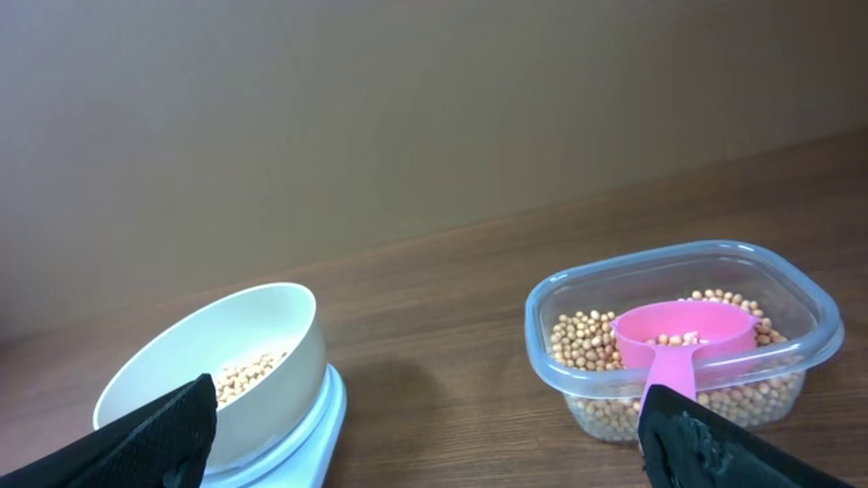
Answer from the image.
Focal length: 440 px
Up or down in image to aim the gripper at the scale at pixel (290, 465) ... down
forward gap from the gripper tips along the gripper's pointing direction to the bowl at pixel (261, 320) ... 10 inches
gap fingertips the pink scoop at pixel (722, 323) ... 10 inches
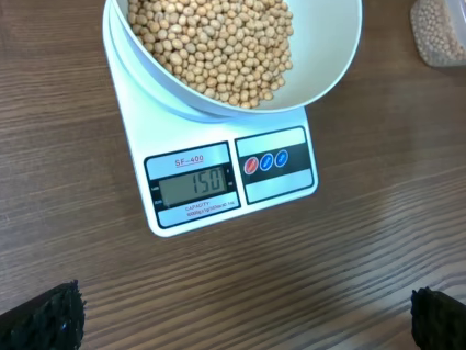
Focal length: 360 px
Up or down in image to aim the gripper at the bowl at pixel (325, 2) ... up
forward gap from the gripper tips along the gripper's pointing direction to the scale at pixel (223, 167) ... 7 inches
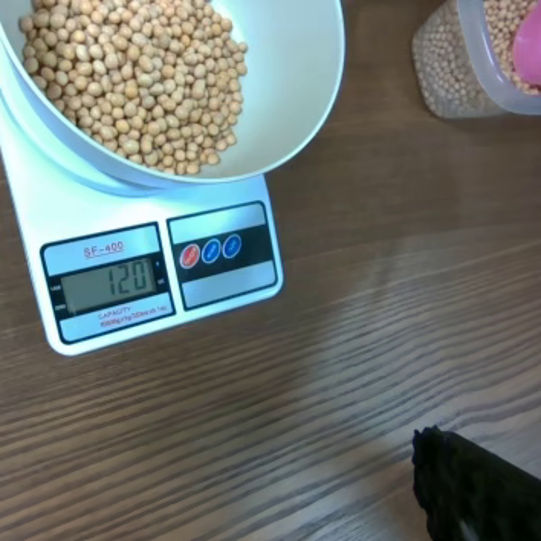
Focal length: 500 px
Up or down in image to aim the gripper at the bowl at pixel (292, 31) ... up
forward gap from the gripper tips along the gripper's pointing direction to the scale at pixel (150, 259) ... 7 inches
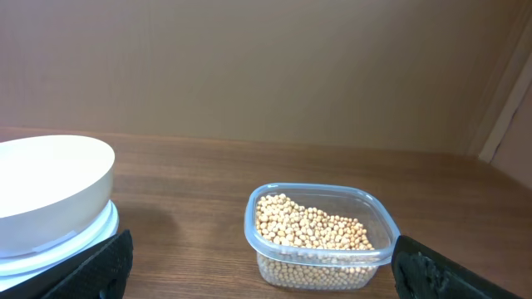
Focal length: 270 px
forward gap from the gripper tips along the gripper's pointing direction to the white bowl at pixel (56, 167) ... 9 inches
